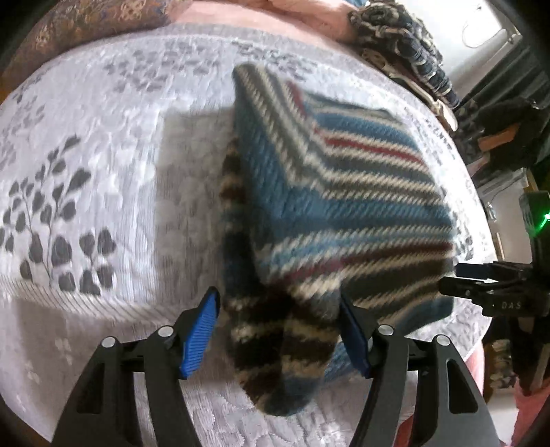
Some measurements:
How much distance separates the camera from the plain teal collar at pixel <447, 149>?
The camera can't see the plain teal collar from here.
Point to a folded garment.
<344, 193>
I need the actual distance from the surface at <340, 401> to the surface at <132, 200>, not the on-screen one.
Estimated: 0.25 metres.
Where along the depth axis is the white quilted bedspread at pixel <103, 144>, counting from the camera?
Its depth is about 0.15 metres.
